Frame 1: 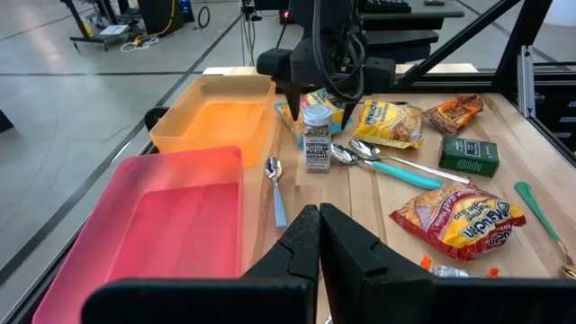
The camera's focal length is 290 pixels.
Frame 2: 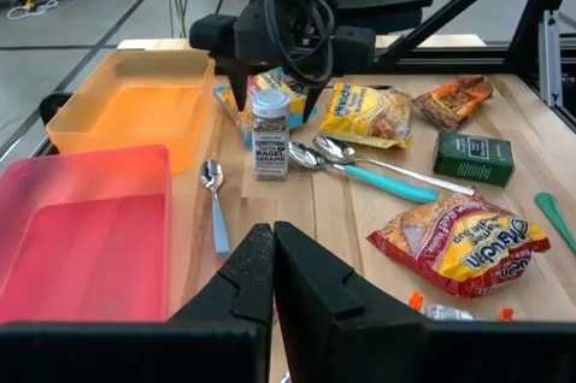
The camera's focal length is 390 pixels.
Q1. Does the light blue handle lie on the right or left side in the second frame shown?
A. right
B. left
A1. A. right

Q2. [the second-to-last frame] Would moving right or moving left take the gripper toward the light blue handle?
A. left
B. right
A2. B. right

